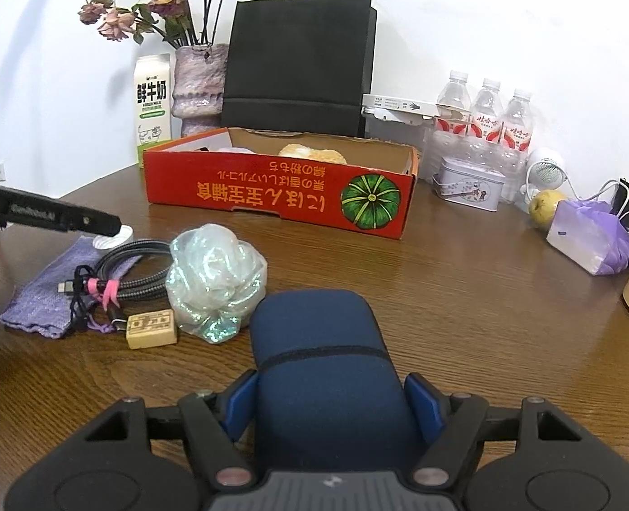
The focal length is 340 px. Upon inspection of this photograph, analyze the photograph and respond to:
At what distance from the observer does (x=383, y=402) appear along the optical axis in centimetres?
10.8

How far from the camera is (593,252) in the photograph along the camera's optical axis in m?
0.324

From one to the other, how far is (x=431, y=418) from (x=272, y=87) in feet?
1.857

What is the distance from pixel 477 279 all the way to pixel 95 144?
102.2 centimetres

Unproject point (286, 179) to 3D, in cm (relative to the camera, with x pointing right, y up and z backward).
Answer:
(-2.9, 7.9, -34.0)

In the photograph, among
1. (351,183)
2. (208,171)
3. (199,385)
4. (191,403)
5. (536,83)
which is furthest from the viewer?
(536,83)

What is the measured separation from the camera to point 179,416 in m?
0.081

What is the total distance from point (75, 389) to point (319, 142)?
489 millimetres

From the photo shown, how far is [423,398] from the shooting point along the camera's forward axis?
0.100 meters

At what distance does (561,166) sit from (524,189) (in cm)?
9.0

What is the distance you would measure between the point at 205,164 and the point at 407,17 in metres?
0.478

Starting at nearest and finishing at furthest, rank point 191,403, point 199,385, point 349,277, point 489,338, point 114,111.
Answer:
point 191,403 < point 199,385 < point 489,338 < point 349,277 < point 114,111

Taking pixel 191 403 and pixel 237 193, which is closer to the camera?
pixel 191 403

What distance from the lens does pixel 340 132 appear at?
0.525 meters

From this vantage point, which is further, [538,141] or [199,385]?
[538,141]

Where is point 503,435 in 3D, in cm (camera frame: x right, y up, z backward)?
(5.4, -5.0, -7.4)

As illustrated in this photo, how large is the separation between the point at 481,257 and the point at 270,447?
0.306 metres

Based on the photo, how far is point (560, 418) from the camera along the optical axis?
6.2cm

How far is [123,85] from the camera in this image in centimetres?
70.5

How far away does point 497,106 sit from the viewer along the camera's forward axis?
1.661 ft

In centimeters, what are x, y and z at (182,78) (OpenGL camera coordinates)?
(-25.1, 34.2, -53.9)

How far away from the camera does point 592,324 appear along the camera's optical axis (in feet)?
0.759
